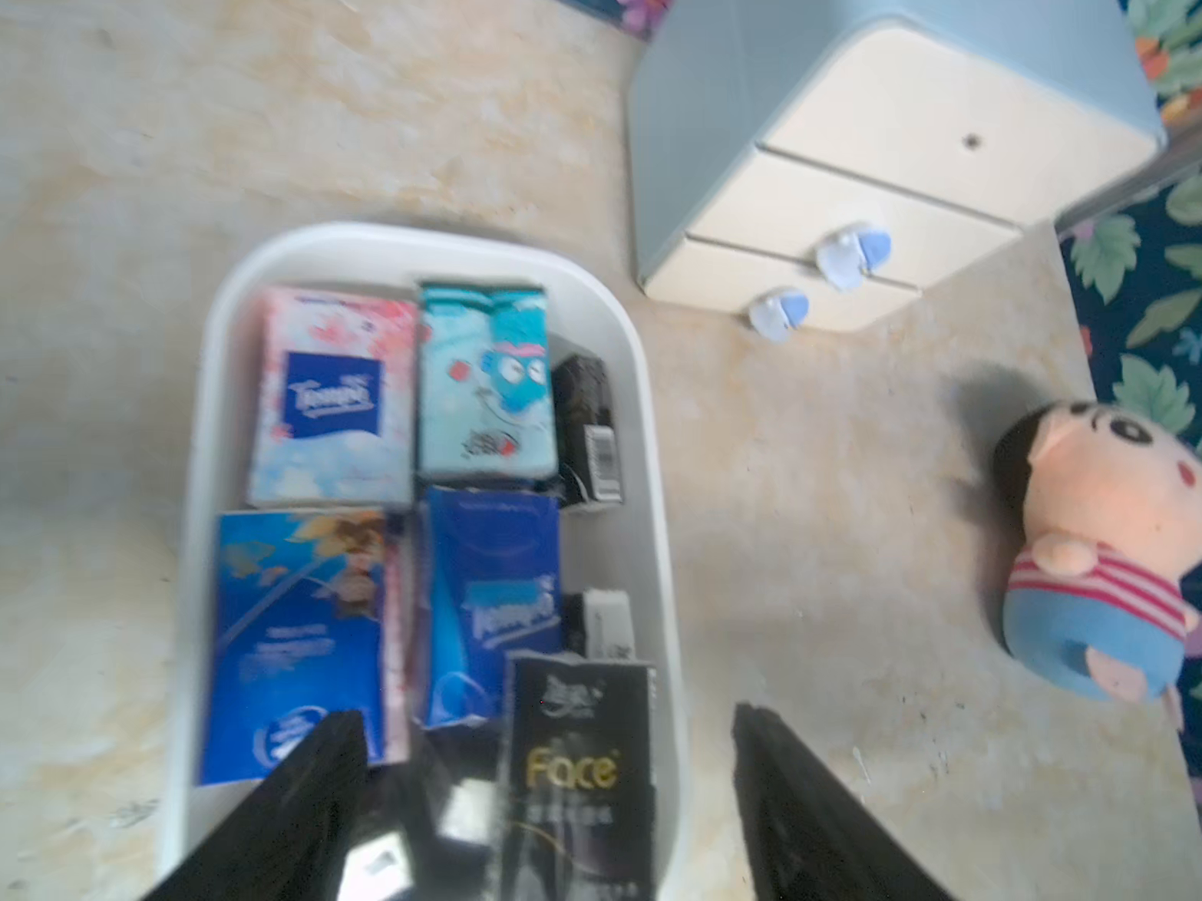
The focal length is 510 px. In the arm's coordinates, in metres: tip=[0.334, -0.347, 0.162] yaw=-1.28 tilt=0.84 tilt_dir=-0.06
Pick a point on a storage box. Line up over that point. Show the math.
Storage box: pixel (404, 238)
Going straight down, the gripper lands at: (505, 701)
Gap right in the picture ≈ -0.033 m
Gap up in the picture ≈ 0.150 m
Picture right, in the arm's axes = (cos(yaw), sin(yaw)) = (cos(-1.28), sin(-1.28)) = (0.287, -0.958)
Picture up, in the arm's axes = (-sin(yaw), cos(yaw)) = (0.958, 0.287)
Move = gap right × picture right + gap up × picture up = -0.033 × (0.287, -0.958) + 0.150 × (0.958, 0.287) = (0.134, 0.075) m
Target = tip + move = (0.334, -0.347) + (0.134, 0.075) = (0.468, -0.272) m
Distance to move = √(0.134² + 0.075²) = 0.154 m
Lined up before moving (within 0.02 m)? 0.154 ≥ 0.02, so no
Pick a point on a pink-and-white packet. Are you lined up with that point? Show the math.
Pink-and-white packet: pixel (331, 394)
Going straight down, the gripper lands at: (505, 701)
Gap right in the picture ≈ -0.052 m
Gap up in the picture ≈ 0.089 m
Picture right, in the arm's axes = (cos(yaw), sin(yaw)) = (cos(-1.28), sin(-1.28)) = (0.287, -0.958)
Picture up, in the arm's axes = (-sin(yaw), cos(yaw)) = (0.958, 0.287)
Move = gap right × picture right + gap up × picture up = -0.052 × (0.287, -0.958) + 0.089 × (0.958, 0.287) = (0.070, 0.075) m
Target = tip + move = (0.334, -0.347) + (0.070, 0.075) = (0.404, -0.272) m
Distance to move = √(0.070² + 0.075²) = 0.103 m
Lined up (within 0.02 m)? 0.103 ≥ 0.02, so no
